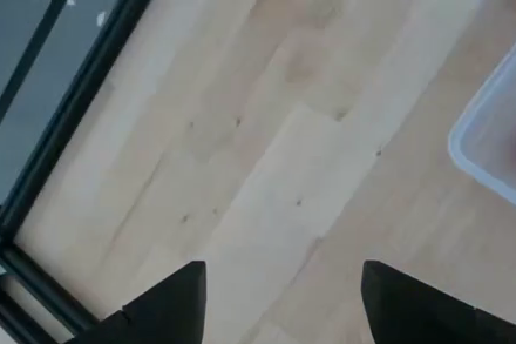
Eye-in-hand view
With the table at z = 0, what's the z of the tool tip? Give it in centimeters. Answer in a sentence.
The tips are 24.6 centimeters up.
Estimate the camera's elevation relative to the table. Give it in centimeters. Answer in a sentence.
It's 35.5 centimeters up.
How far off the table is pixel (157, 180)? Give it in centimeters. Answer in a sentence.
Its height is 0.0 centimeters.
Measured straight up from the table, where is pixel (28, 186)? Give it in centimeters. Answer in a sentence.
It's 1.8 centimeters up.
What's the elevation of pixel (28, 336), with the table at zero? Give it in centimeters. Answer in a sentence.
It's 2.0 centimeters up.
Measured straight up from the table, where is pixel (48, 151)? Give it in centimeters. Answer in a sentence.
Its height is 1.7 centimeters.
